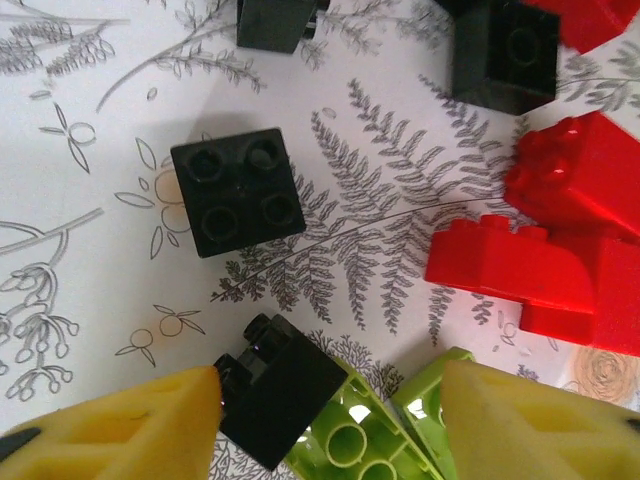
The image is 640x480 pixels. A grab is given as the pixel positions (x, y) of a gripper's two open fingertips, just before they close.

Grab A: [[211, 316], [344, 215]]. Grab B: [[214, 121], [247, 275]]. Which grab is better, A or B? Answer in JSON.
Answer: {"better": "B", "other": "slips"}

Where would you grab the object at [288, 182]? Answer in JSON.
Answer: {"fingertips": [[146, 218], [318, 178]]}

